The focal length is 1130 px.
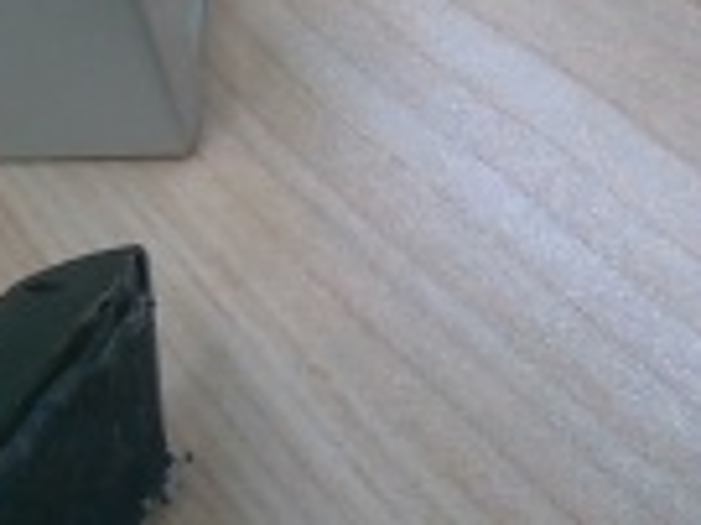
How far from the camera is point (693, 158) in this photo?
118 millimetres

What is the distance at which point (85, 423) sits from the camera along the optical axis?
0.076 m

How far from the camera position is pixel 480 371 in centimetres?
10.9

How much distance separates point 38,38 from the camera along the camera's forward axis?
0.105 metres

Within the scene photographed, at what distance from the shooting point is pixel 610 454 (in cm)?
10.4

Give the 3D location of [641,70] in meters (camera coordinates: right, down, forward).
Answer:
(0.033, -0.022, 0.125)

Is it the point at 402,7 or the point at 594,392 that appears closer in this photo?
the point at 594,392

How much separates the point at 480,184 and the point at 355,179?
13mm

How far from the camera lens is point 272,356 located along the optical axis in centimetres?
11.1

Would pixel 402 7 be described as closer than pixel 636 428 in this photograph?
No

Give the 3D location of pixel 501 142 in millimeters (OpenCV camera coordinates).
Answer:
(16, -13, 121)

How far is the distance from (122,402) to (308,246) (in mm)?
38

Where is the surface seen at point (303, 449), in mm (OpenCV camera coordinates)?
(-4, 17, 106)

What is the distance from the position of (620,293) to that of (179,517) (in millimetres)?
47

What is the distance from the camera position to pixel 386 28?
0.130 meters

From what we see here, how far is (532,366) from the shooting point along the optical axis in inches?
4.28

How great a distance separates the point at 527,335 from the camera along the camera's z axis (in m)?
0.110

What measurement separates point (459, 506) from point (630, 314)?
0.026 metres

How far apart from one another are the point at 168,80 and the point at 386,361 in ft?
0.114

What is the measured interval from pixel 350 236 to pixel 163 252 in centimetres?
1.9
